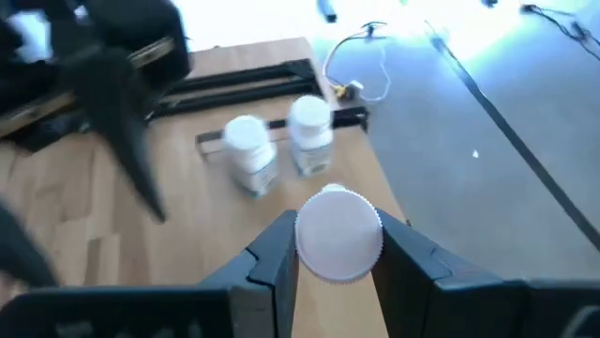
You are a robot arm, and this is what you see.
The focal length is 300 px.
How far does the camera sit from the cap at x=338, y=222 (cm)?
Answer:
8.5 cm
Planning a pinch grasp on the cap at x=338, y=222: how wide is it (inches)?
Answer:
1.0 in
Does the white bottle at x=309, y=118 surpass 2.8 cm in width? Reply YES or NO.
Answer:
YES
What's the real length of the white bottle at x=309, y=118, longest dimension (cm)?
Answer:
8.2 cm
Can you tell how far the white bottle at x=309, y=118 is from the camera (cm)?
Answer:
29.0 cm
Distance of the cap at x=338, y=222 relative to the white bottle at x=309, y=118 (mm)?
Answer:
215 mm
